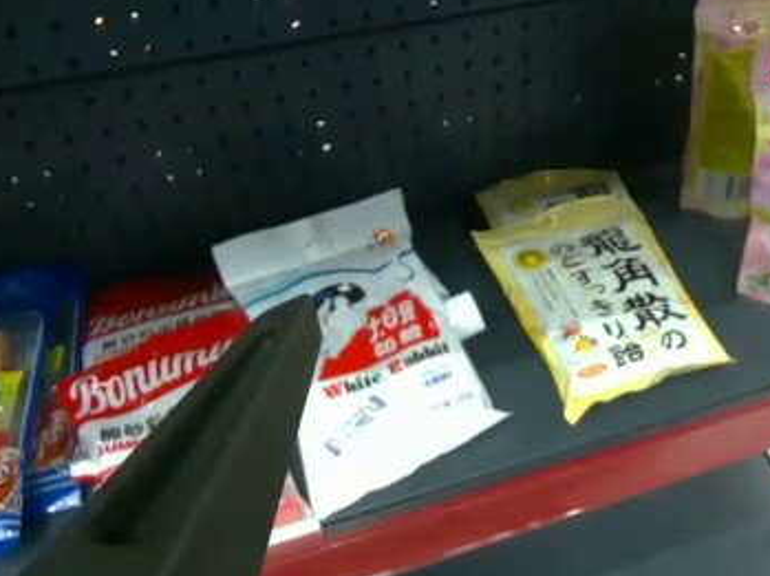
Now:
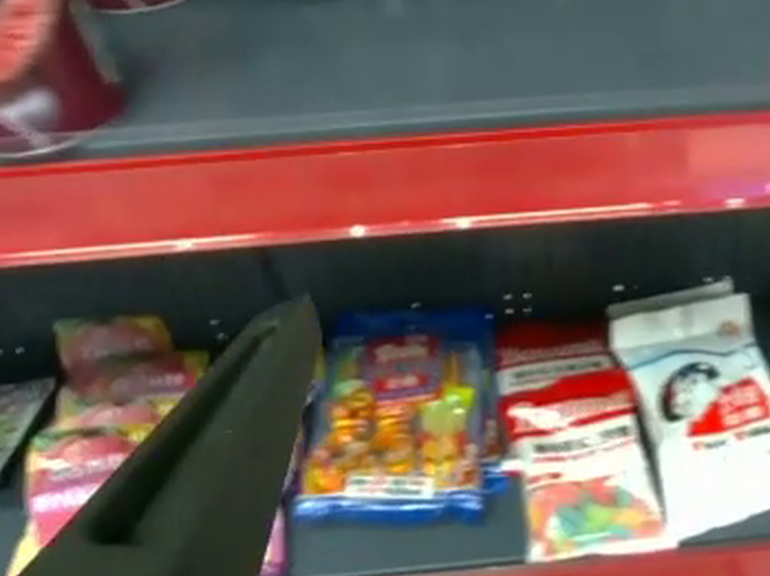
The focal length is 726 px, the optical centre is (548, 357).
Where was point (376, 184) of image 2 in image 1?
out of view
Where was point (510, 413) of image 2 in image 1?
[73, 394]
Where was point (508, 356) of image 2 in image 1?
[100, 324]
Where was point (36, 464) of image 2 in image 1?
out of view
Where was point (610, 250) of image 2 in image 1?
[215, 163]
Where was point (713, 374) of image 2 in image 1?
[358, 295]
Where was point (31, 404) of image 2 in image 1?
out of view
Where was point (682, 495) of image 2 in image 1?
[321, 458]
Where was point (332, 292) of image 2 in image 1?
out of view
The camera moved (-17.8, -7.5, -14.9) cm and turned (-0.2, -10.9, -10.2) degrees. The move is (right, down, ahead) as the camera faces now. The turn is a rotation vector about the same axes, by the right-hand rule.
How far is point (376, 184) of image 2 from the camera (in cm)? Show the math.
Match in image 1: out of view, so can't triangulate
Depth: about 29.9 cm
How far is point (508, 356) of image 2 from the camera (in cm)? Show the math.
Match in image 1: (100, 324)
Lens distortion: small
With the camera's turn undone = (100, 324) rotated by (0.2, 10.9, 10.2) degrees = (283, 264)
Disparity in x = 283 - 508 = -225 px
Pixels from centre = 283 - 548 = -265 px
Depth = (focal length * move right - pixels from centre * move ahead) / disparity = (726 * (-17.8) - (-265) * (-14.9)) / (-225) = (-12922.8 - 3948.5) / (-225) = -16871.3 / (-225) = 75.0 cm
